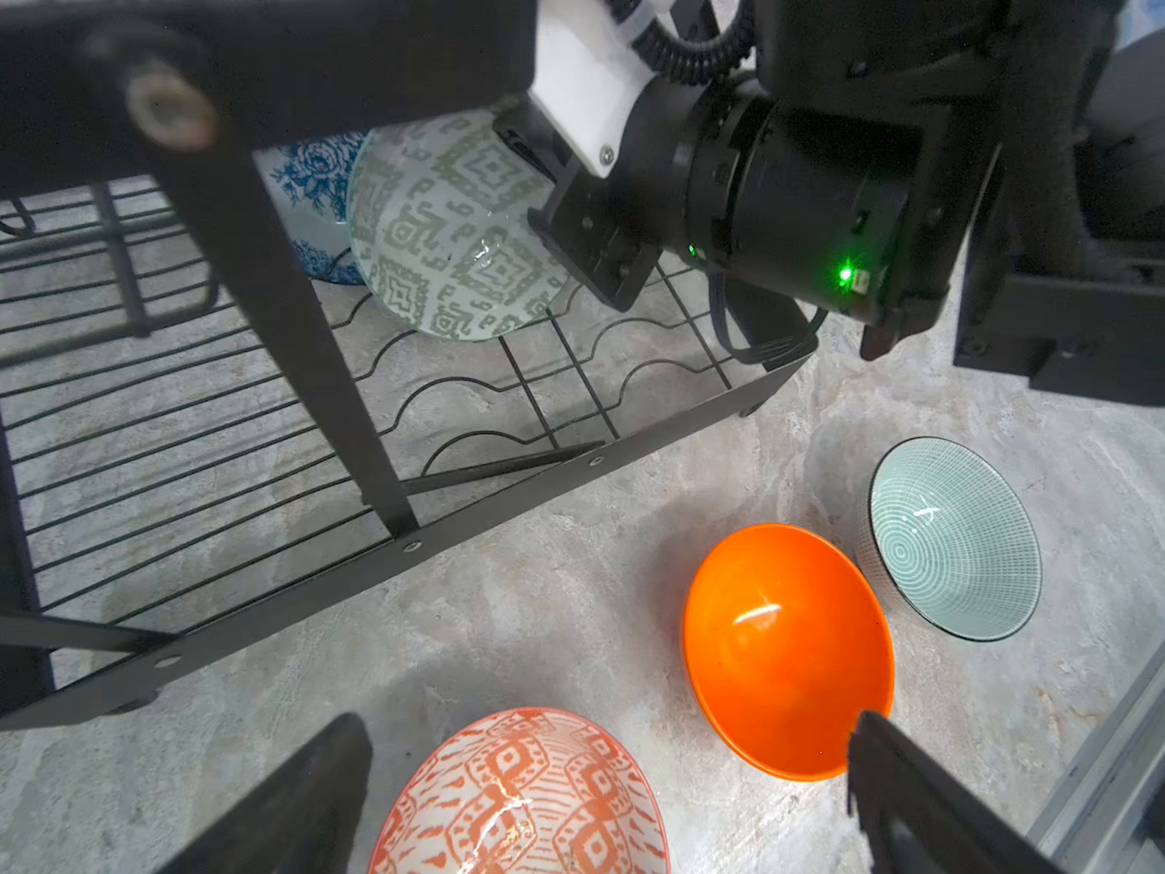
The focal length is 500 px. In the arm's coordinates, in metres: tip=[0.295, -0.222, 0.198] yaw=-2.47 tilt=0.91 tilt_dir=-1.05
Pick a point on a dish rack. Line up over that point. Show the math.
Dish rack: at (404, 548)
Going straight down, the gripper lands at: (546, 715)
Error right in the image: about -0.066 m
Error up in the image: about 0.064 m
Image right, in the arm's axes = (cos(yaw), sin(yaw)) = (cos(-2.47), sin(-2.47)) = (-0.783, -0.622)
Image up, in the arm's axes = (-sin(yaw), cos(yaw)) = (0.622, -0.783)
Move = error right * image right + error up * image up = -0.066 * (-0.783, -0.622) + 0.064 * (0.622, -0.783) = (0.091, -0.009) m
New position = tip + move = (0.295, -0.222) + (0.091, -0.009) = (0.386, -0.231) m
Length of the move = sqrt(0.091^2 + (-0.009)^2) = 0.091 m
Lined up to begin with (within 0.02 m)? 0.091 >= 0.02, so no
